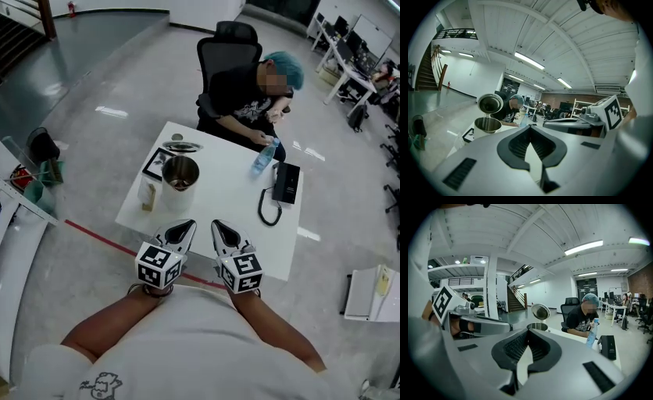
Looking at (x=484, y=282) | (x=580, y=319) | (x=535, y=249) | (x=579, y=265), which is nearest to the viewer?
(x=580, y=319)

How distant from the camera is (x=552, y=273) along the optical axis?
3359 millimetres

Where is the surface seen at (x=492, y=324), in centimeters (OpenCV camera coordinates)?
(-7.3, 4.8, 10.0)

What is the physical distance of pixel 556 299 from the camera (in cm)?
376.7

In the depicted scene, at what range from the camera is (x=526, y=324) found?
87.17 inches

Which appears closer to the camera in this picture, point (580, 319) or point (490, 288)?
point (580, 319)

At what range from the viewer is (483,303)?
0.998 meters

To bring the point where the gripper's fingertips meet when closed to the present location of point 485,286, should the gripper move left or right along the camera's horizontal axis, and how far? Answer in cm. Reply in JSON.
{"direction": "left", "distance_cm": 80.6}

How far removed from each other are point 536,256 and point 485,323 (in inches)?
111.25

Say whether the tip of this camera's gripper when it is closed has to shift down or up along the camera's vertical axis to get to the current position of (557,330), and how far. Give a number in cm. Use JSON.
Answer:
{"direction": "down", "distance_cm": 29.2}

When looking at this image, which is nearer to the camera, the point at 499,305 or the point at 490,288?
the point at 490,288

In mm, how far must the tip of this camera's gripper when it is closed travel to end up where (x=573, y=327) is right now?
879

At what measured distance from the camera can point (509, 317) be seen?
282.8cm

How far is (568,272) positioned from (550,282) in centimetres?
143.9

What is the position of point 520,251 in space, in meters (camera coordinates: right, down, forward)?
(-0.343, -1.872, 1.762)

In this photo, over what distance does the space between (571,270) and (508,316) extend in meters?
4.897

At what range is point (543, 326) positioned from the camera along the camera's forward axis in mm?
360

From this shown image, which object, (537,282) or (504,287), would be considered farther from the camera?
(537,282)

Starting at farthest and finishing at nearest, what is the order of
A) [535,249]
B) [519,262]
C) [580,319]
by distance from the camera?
[519,262] → [535,249] → [580,319]

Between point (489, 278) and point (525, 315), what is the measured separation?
8.389 ft

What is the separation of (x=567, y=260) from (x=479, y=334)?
3092 mm

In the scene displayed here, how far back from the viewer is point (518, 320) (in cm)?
260.4

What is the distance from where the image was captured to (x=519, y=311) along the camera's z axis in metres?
3.958

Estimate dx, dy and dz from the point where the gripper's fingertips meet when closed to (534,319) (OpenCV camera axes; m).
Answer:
(0.262, 0.819, 2.552)

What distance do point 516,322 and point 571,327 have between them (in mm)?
2120

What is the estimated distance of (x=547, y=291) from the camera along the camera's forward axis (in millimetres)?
4298

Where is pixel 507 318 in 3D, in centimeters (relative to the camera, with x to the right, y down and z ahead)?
(-107.8, 89.1, 269.1)
